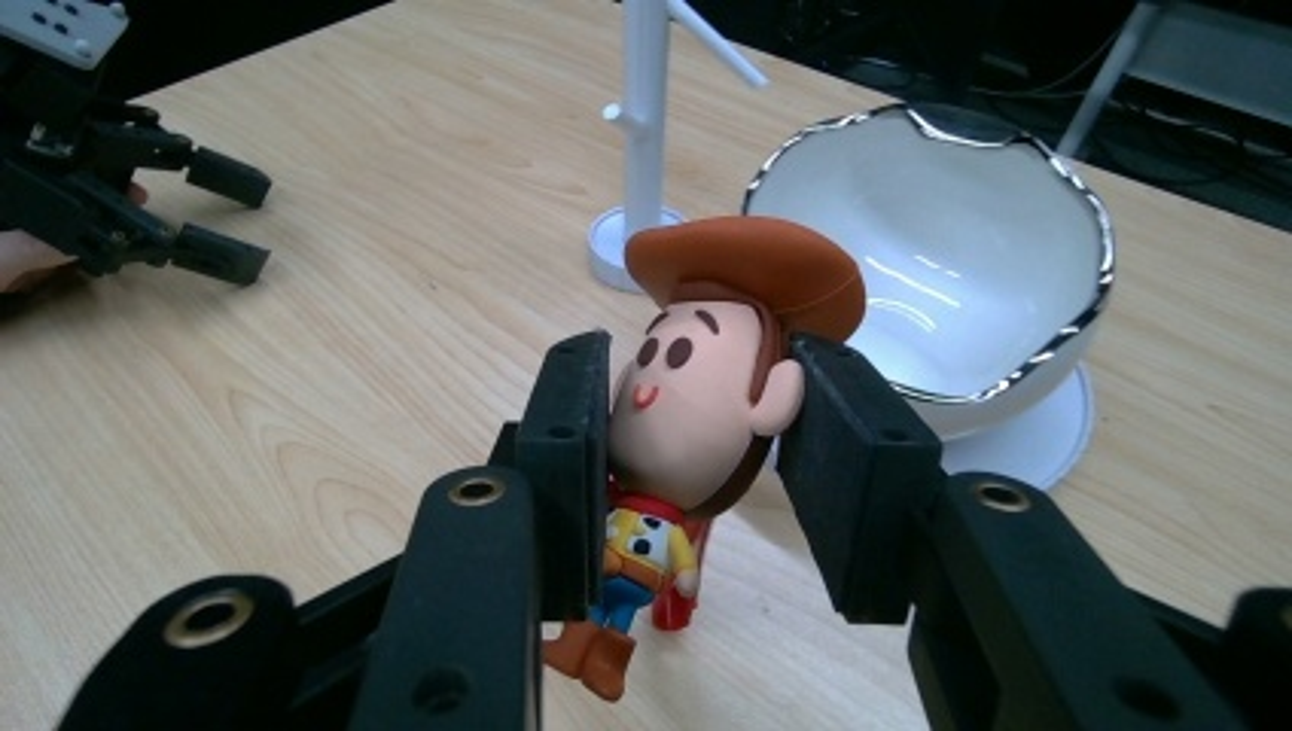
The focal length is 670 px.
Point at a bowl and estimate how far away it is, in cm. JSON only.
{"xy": [967, 220], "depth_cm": 29.2}
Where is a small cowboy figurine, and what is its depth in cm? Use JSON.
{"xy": [748, 278], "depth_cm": 9.9}
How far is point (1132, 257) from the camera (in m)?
0.37
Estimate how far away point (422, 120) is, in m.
0.47
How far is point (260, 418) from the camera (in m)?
0.30
